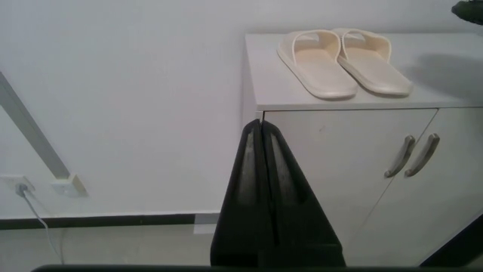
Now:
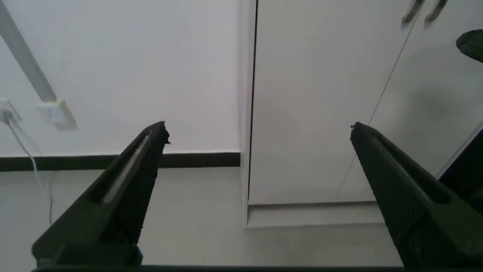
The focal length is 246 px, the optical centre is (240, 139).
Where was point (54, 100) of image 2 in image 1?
[67, 177]
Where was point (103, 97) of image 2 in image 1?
[112, 174]
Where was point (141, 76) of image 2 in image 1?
[149, 158]
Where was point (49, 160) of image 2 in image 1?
[59, 220]
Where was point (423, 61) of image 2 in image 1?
[403, 195]
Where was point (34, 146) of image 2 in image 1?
[46, 209]
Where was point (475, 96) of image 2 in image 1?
[448, 212]
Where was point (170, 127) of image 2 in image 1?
[175, 194]
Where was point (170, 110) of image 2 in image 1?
[175, 182]
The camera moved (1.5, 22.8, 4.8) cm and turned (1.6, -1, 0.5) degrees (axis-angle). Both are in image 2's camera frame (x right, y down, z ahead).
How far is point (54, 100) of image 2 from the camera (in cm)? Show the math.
Same point in image 1: (67, 177)
Lens distortion: small
Without the rotation = (67, 177) rotated by (-1.6, 1, -0.5) degrees = (73, 185)
Parallax in y = 185 - 100 = 85 px
Pixels from centre = 185 - 139 = 46 px
Depth = (focal length * move down - pixels from centre * move ahead) / parallax = (246 * 22.8 - 46 * 4.8) / 85 = (5608.8 - 220.8) / 85 = 5388 / 85 = 63.4 cm
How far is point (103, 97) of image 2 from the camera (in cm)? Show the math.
Same point in image 1: (112, 174)
Lens distortion: small
Without the rotation = (112, 174) rotated by (-1.6, 1, -0.5) degrees = (117, 182)
Parallax in y = 182 - 97 = 85 px
Pixels from centre = 182 - 139 = 43 px
Depth = (focal length * move down - pixels from centre * move ahead) / parallax = (246 * 22.8 - 43 * 4.8) / 85 = (5608.8 - 206.4) / 85 = 5402.4 / 85 = 63.6 cm
